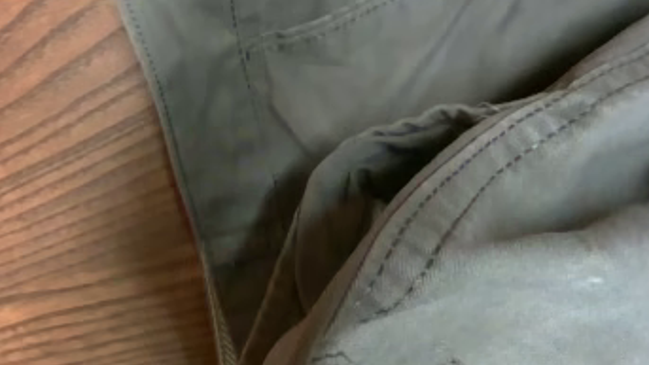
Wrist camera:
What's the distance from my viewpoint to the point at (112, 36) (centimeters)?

Approximately 23.6cm.

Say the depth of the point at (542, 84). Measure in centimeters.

About 25.6cm.

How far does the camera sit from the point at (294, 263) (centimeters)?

Estimated at 24.6cm.

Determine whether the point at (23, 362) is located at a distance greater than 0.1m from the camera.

Yes

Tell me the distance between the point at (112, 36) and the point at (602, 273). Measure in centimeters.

~20.8cm

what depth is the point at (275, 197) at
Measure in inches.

Roughly 9.7in from the viewpoint.

